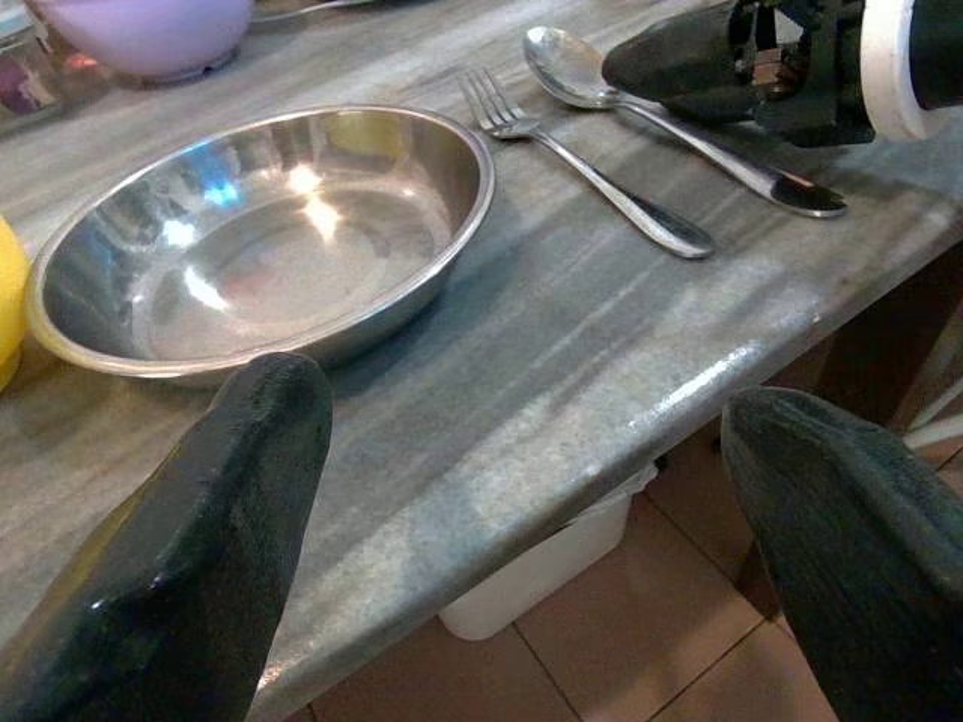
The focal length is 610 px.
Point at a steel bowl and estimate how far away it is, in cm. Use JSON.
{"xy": [258, 232], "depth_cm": 24.3}
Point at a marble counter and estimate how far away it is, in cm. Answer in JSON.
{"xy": [512, 391], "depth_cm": 17.7}
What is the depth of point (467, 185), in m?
0.221
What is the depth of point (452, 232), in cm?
22.1
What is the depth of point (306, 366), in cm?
9.3
